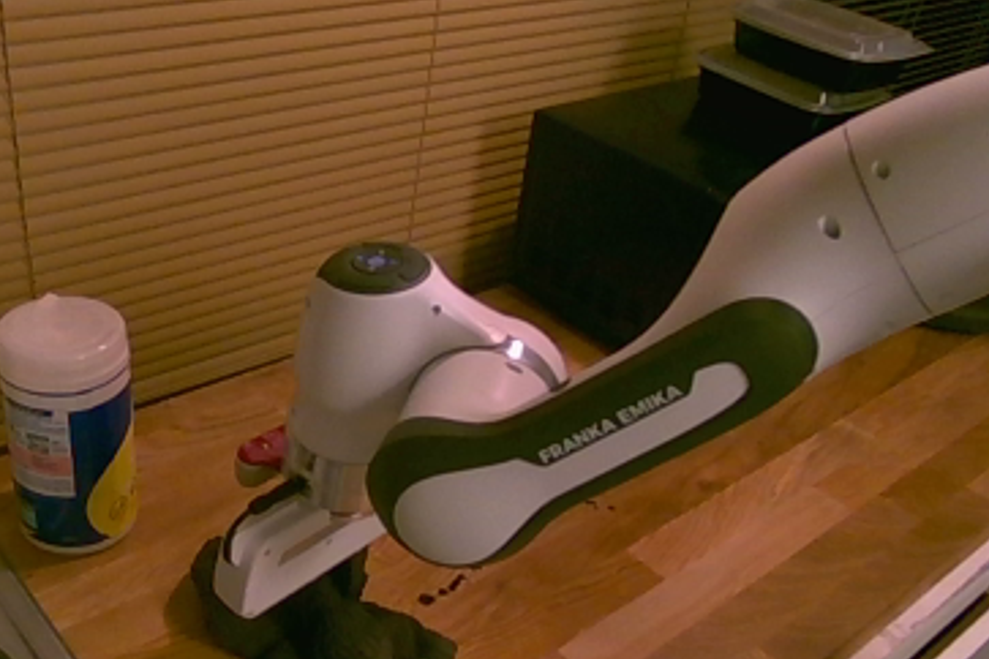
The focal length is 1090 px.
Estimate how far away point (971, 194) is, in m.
0.500
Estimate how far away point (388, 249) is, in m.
0.685
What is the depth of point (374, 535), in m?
0.823
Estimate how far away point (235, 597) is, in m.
0.750
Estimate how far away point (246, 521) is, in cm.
71.9
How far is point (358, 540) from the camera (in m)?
0.809
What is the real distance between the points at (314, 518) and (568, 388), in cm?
24.0
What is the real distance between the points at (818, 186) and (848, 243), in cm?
3.3
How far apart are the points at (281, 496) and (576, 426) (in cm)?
23.9
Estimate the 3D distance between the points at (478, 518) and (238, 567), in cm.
21.0
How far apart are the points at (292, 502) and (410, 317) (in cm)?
16.8
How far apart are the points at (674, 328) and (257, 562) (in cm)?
32.3
